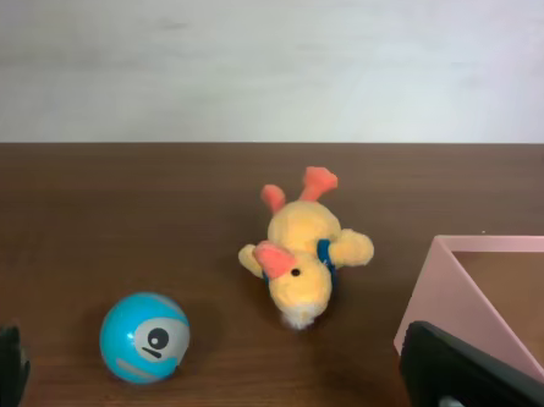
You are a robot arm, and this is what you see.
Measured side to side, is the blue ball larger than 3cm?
yes

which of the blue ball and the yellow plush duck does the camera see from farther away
the yellow plush duck

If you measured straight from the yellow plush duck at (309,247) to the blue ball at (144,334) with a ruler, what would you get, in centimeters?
15.4cm

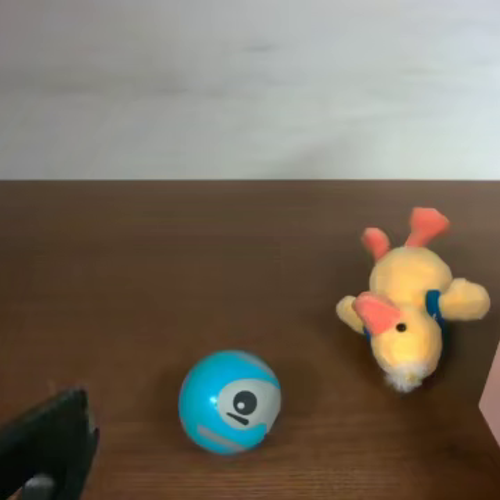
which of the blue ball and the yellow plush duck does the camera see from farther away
the yellow plush duck

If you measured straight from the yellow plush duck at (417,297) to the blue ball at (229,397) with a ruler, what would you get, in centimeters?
15.5cm

